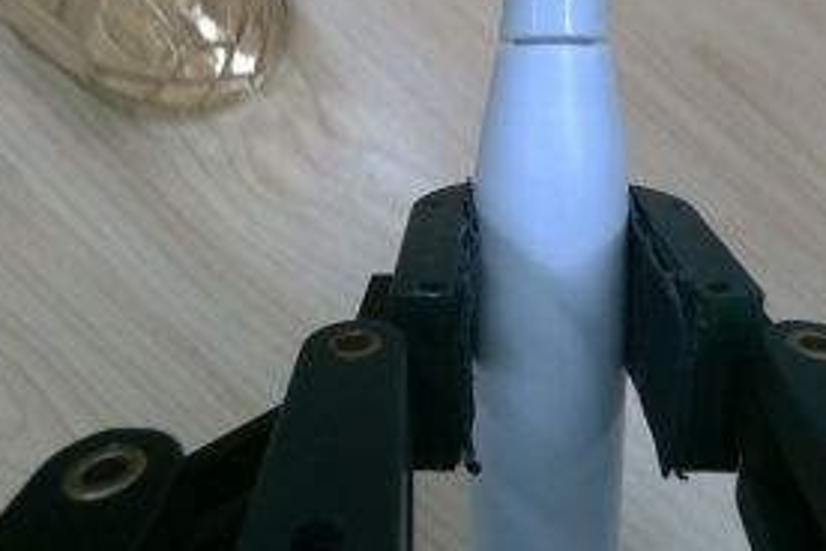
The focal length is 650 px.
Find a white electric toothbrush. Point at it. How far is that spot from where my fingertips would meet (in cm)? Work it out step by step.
Where the fingertips would meet: at (544, 235), depth: about 11.2 cm
White electric toothbrush: at (552, 190), depth: about 8.7 cm
Forward = object depth - fingertip depth = 8.7 - 11.2 = -2.5 cm
Right of the fingertips: about -0.1 cm
Down from the fingertips: about -0.7 cm
Distance = sqrt(forward^2 + right^2 + down^2) = sqrt((-2.5)^2 + (-0.1)^2 + (-0.7)^2) = 2.6 cm
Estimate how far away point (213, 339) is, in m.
0.187
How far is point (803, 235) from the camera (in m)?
0.207
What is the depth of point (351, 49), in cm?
21.5
